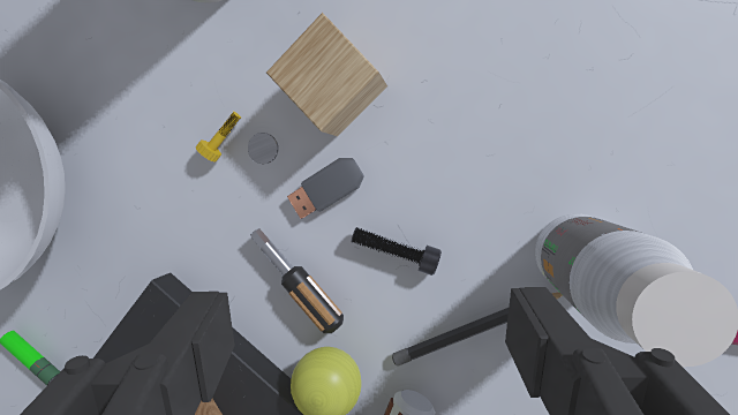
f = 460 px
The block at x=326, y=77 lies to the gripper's left.
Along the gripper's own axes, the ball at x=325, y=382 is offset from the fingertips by 2.2 centimeters left, 9.1 centimeters down and 7.7 centimeters forward.
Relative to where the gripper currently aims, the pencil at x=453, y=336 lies 4.8 centimeters right and 8.0 centimeters down.
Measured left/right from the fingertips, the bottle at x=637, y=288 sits 8.5 centimeters right.
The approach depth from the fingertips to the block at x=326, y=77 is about 11.4 centimeters.
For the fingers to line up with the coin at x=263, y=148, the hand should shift 6.2 centimeters left.
